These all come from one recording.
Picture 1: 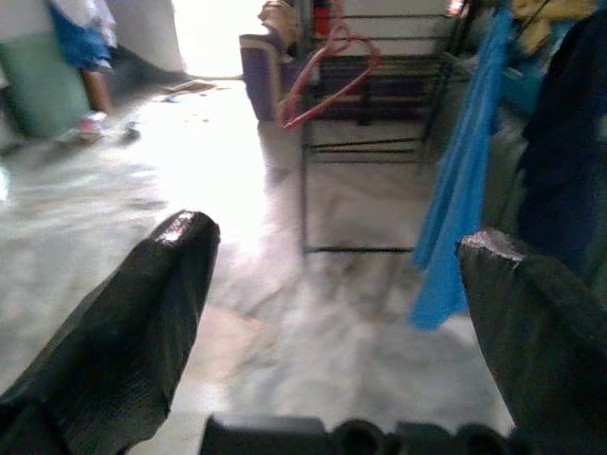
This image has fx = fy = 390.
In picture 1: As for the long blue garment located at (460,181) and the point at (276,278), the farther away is the point at (276,278).
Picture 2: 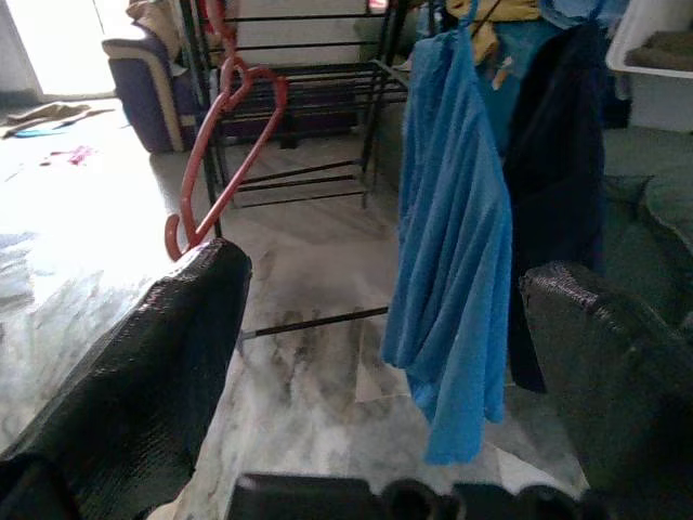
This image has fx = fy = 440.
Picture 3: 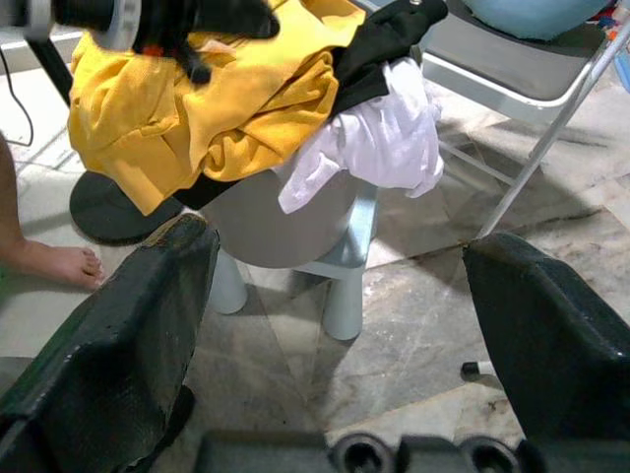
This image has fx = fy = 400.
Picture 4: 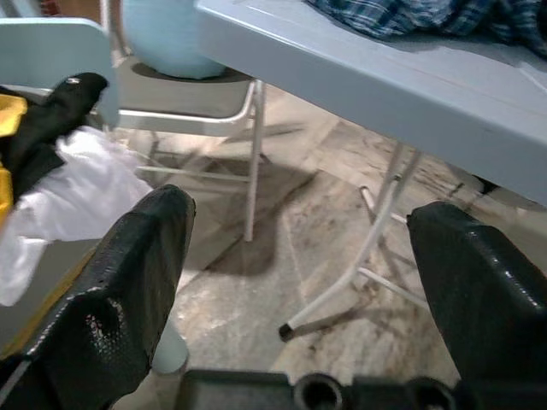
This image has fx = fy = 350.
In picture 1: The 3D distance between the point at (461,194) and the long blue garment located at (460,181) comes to 0.8 inches.
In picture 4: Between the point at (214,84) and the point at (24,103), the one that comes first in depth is the point at (24,103).
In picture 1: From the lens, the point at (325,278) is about 44.8 inches away.
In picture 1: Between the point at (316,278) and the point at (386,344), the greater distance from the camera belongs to the point at (316,278).
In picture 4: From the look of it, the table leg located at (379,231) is 30.8 inches from the camera.
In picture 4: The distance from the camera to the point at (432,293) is 3.5 inches.
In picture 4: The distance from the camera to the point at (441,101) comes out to 9.0 inches.
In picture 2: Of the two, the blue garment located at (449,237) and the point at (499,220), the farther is the blue garment located at (449,237).
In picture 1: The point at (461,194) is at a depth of 23.9 inches.
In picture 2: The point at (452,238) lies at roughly 19.5 inches from the camera.
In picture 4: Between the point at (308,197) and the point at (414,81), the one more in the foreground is the point at (414,81).
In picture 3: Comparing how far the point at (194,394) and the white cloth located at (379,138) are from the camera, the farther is the point at (194,394).
